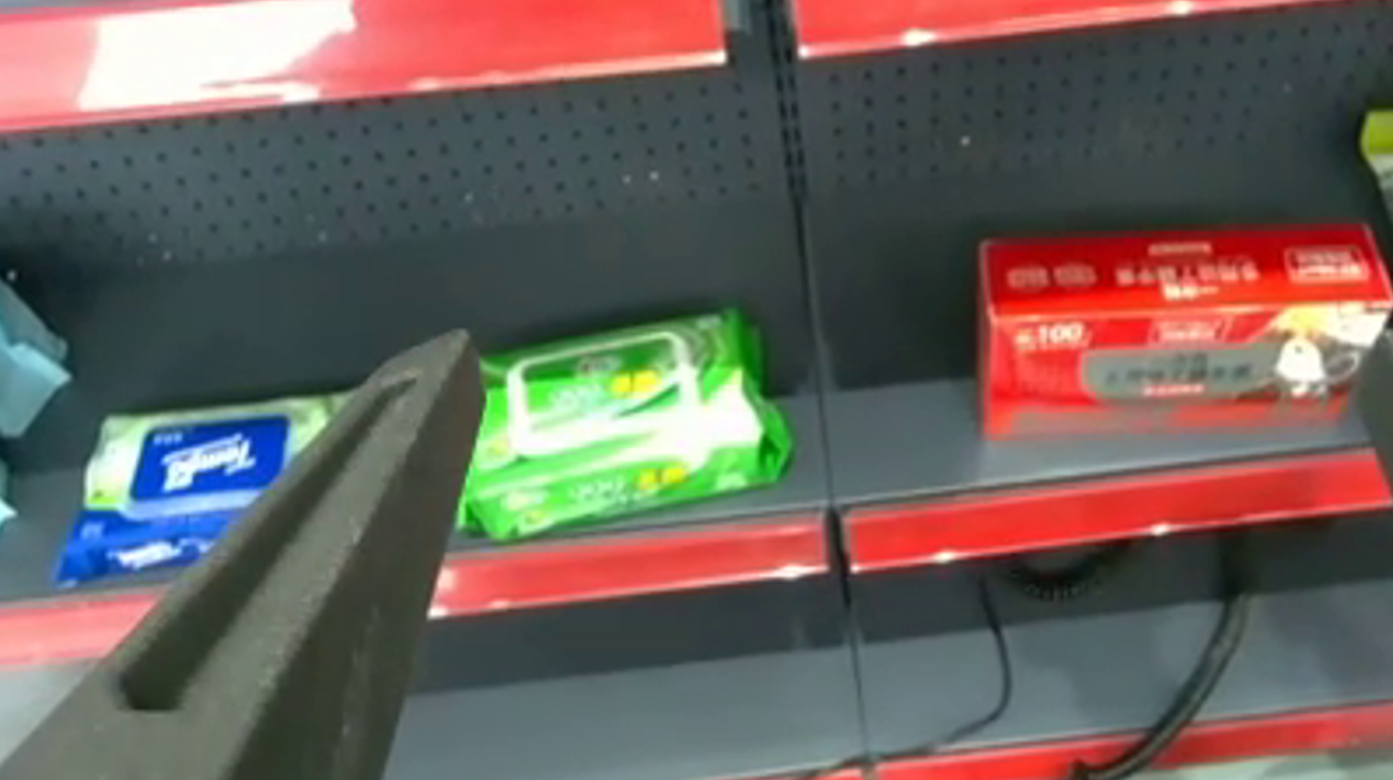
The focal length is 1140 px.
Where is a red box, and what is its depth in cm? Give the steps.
Position in the image: (1160, 330)
Opposite edges: (982, 340), (1384, 320)
Apparent size = sqrt((1384 - 982)^2 + (340 - 320)^2) = 402 px
Actual size ≈ 21.2 cm
Distance from the camera = focal length * actual size / apparent size = 1140 * 21.2 / 402 = 60.1 cm
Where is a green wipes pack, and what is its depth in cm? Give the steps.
Position in the image: (638, 428)
Opposite edges: (596, 338), (633, 509)
Apparent size = sqrt((633 - 596)^2 + (509 - 338)^2) = 175 px
Actual size ≈ 9.8 cm
Distance from the camera = focal length * actual size / apparent size = 1140 * 9.8 / 175 = 63.8 cm
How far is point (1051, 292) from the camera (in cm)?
59.4
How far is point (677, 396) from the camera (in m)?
0.615
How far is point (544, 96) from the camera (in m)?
0.719
